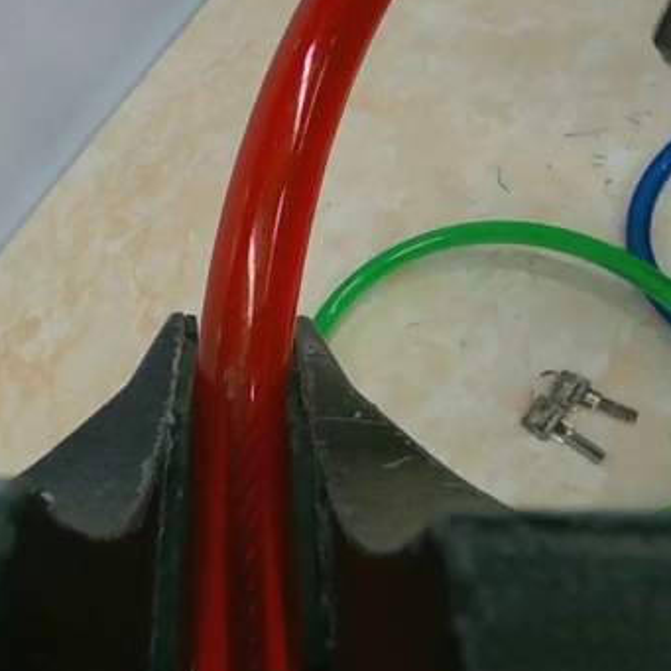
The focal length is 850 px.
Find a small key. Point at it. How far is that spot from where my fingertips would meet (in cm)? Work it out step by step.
Where the fingertips would meet: pixel (244, 339), depth: about 14.9 cm
Small key: pixel (546, 416), depth: about 40.4 cm
Forward = object depth - fingertip depth = 40.4 - 14.9 = 25.5 cm
Right of the fingertips: about 14.4 cm
Down from the fingertips: about 7.0 cm
Total distance = sqrt(forward^2 + right^2 + down^2) = sqrt(25.5^2 + 14.4^2 + 7.0^2) = 30.1 cm
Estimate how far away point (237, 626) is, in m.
0.099
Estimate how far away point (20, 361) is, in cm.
58.6
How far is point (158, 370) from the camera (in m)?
0.113
